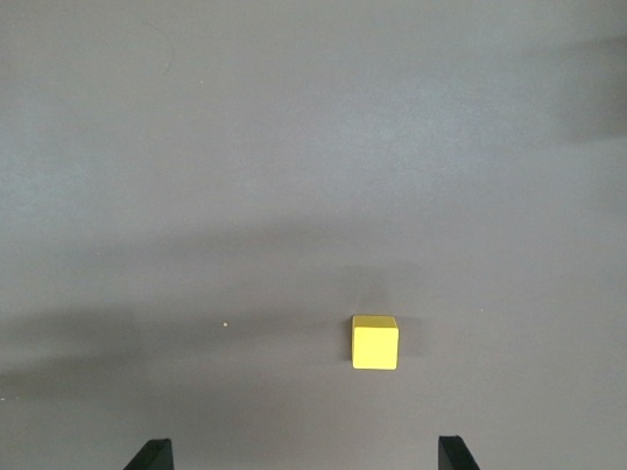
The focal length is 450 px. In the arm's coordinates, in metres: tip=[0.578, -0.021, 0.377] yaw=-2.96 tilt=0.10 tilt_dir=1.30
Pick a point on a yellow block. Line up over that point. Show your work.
Yellow block: at (373, 331)
Going straight down, the gripper lands at: (337, 267)
Offset right in the picture ≈ 0.041 m
Offset up in the picture ≈ -0.066 m
Picture right, in the arm's axes = (cos(yaw), sin(yaw)) = (cos(-2.96), sin(-2.96)) = (-0.984, -0.181)
Picture up, in the arm's axes = (-sin(yaw), cos(yaw)) = (0.181, -0.984)
Move = offset right × picture right + offset up × picture up = 0.041 × (-0.984, -0.181) + (-0.066) × (0.181, -0.984) = (-0.052, 0.058) m
Goal = tip + move = (0.578, -0.021) + (-0.052, 0.058) = (0.526, 0.037) m
Distance to move = √((-0.052)² + 0.058²) = 0.078 m
Lined up to begin with (within 0.02 m)? 0.078 ≥ 0.02, so no
